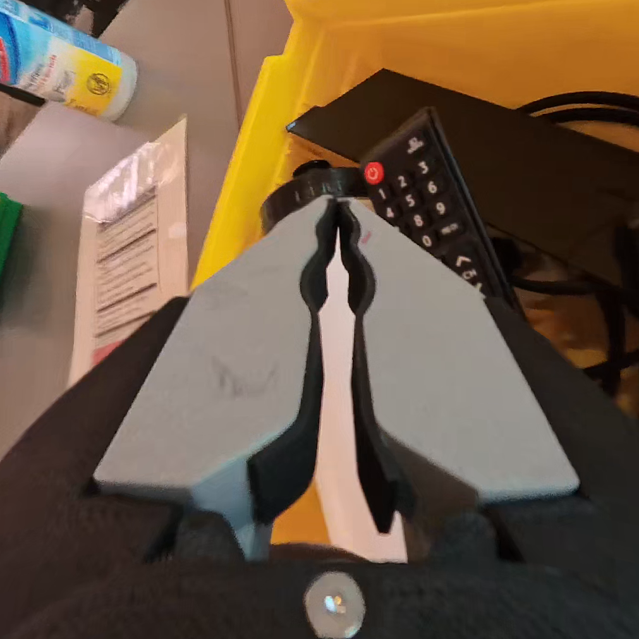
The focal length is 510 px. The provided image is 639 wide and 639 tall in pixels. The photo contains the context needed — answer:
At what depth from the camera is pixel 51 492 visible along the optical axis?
69mm

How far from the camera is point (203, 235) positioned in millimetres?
447

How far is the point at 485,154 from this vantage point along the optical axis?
222mm

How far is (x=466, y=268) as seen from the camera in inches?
7.44

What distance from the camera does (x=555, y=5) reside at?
0.171 m

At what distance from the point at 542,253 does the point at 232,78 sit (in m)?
0.364

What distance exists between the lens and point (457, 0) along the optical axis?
0.191m

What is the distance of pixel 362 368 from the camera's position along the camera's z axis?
0.082m

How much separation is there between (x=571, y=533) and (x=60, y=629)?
55 mm

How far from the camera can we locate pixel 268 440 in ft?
0.239

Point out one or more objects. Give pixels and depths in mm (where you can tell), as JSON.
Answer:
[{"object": "wipes canister", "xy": [9, 44], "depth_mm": 478}, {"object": "black remote", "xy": [417, 195], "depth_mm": 195}, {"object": "black cap", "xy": [305, 188]}, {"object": "flat black box", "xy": [561, 176], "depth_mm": 208}]

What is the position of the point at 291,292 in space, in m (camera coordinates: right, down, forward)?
(-0.005, -0.006, 0.097)

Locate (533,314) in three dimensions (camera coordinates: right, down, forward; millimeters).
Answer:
(103, -5, 242)
